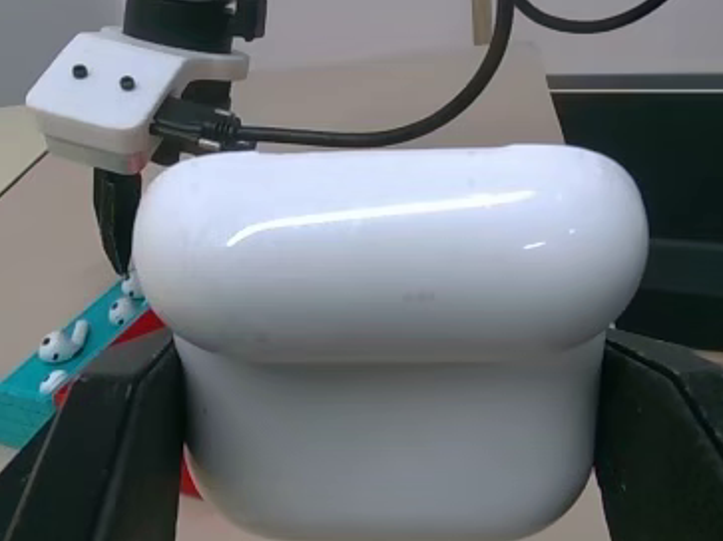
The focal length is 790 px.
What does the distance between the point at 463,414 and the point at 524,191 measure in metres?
0.027

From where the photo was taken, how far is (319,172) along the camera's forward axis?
3.13 inches

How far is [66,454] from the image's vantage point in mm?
68

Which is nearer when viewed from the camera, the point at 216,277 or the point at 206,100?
the point at 216,277

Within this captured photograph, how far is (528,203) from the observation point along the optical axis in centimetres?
7.6

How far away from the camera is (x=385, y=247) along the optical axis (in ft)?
0.247

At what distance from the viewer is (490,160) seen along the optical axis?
0.264 feet

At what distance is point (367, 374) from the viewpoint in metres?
0.087

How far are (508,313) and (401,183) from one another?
0.054 ft

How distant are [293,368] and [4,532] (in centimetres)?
3.5

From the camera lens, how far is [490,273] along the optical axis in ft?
0.244

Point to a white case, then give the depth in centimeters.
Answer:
(397, 359), 8.1 centimeters

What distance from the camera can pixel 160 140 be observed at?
299 millimetres

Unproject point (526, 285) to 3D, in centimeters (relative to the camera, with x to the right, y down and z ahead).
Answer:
(1.5, 0.1, 7.4)

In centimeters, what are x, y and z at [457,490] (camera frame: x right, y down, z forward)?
(1.1, 2.6, 9.0)

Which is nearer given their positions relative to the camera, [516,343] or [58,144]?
[516,343]

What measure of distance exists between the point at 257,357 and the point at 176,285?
0.011 metres
